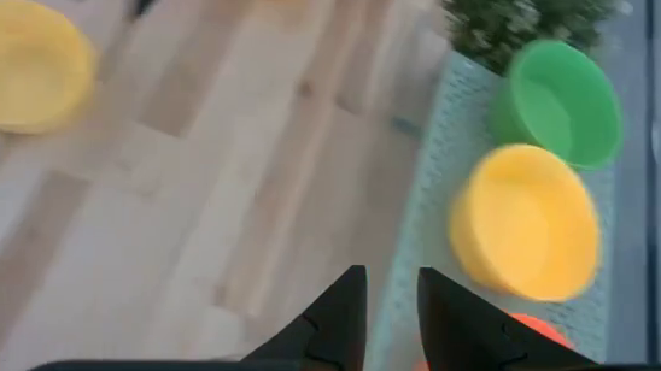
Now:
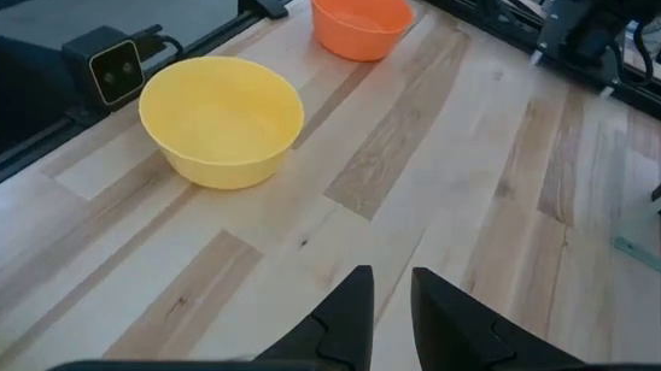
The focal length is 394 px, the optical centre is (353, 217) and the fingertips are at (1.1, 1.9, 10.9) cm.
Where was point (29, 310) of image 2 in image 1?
out of view
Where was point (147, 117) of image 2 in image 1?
out of view
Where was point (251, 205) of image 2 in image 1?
[69, 141]
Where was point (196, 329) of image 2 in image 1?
[47, 250]
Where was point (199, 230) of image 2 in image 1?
[26, 172]
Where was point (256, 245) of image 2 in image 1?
[82, 176]
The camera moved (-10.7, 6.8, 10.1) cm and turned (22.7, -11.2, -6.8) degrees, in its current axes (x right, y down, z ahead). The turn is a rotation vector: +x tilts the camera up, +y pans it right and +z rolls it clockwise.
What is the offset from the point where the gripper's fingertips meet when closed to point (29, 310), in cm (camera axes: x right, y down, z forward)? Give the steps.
In image 1: out of view, so can't triangulate
Estimated depth: about 23.3 cm
Right of the camera: about -19.4 cm
Down from the camera: about 5.6 cm
Offset = (right, down, depth) - fingertips = (-19.4, 5.6, 23.3) - (1.1, 1.9, 10.9) = (-20.5, 3.7, 12.4) cm
Would the fingertips close on that exact spot? no
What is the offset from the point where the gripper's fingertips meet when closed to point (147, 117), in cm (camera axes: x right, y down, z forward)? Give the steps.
In image 1: out of view, so can't triangulate
Estimated depth: about 28.4 cm
Right of the camera = (x - centre x) * depth / focal length = (147 - 353) * 28.4 / 394 = -14.8 cm
Down from the camera = (y - centre y) * depth / focal length = (117 - 217) * 28.4 / 394 = -7.2 cm
Offset = (right, down, depth) - fingertips = (-14.8, -7.2, 28.4) - (1.1, 1.9, 10.9) = (-15.9, -9.1, 17.5) cm
Would the fingertips close on that exact spot? no
